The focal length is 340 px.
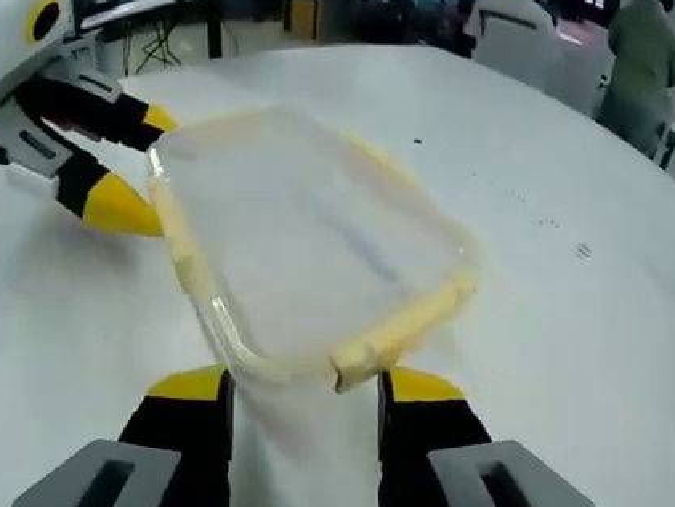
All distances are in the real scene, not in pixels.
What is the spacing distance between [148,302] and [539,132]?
559 mm

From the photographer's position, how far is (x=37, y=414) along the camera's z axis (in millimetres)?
111

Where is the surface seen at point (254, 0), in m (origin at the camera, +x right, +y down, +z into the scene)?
(-1.197, -3.907, 4.080)

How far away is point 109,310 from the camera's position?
168mm

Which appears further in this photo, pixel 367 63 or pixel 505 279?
pixel 367 63

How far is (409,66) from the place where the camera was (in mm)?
644

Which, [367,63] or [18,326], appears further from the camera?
[367,63]

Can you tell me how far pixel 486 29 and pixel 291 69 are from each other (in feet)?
2.976

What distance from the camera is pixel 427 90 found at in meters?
0.515

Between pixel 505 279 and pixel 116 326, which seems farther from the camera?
pixel 505 279

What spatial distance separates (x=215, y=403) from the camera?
8.5cm

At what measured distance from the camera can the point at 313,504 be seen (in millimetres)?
116

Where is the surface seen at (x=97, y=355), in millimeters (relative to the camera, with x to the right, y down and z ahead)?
(-129, 60, 147)

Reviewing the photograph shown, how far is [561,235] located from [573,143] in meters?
0.307

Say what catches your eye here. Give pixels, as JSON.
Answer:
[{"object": "yellow latch", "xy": [390, 328]}]

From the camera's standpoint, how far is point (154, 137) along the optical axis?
0.191 m

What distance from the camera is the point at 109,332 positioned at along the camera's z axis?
159 mm

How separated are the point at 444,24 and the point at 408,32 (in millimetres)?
580
